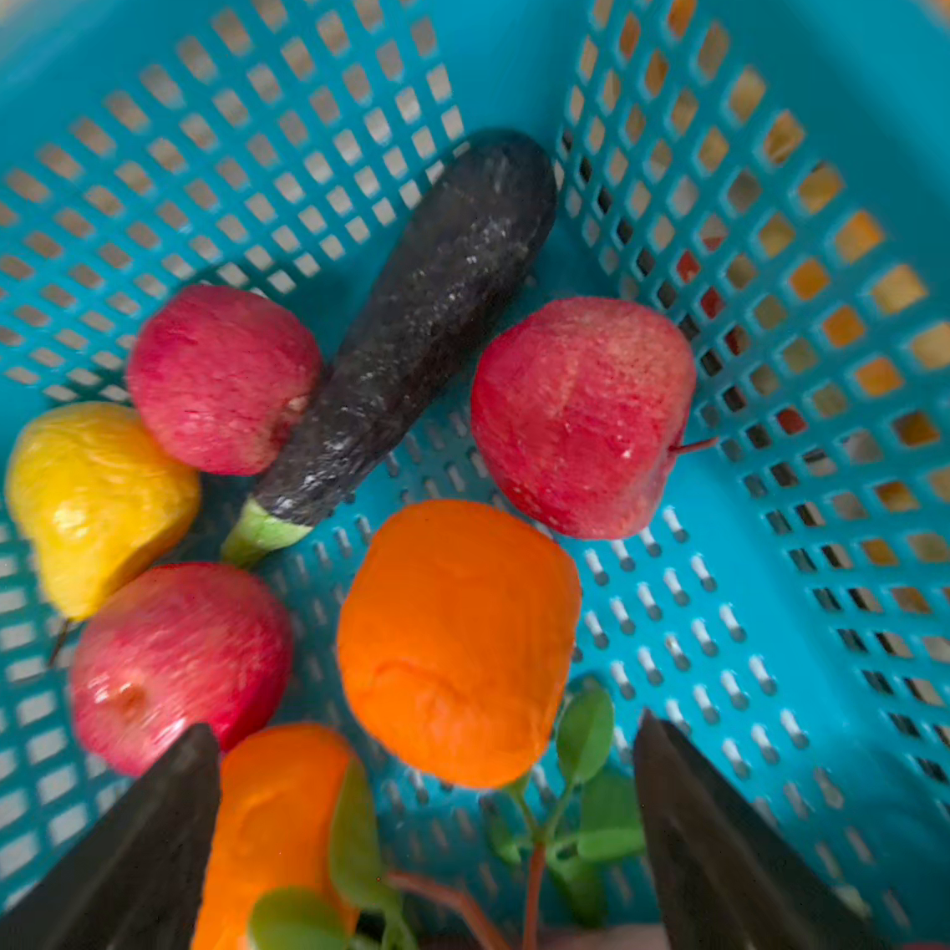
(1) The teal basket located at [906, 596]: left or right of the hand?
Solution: right
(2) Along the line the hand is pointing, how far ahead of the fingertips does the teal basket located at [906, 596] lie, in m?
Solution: 0.034 m
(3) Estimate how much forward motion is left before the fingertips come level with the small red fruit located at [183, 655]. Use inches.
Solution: 2.0 in
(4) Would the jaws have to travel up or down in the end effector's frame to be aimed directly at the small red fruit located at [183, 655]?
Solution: down
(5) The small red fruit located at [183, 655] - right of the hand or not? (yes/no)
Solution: no
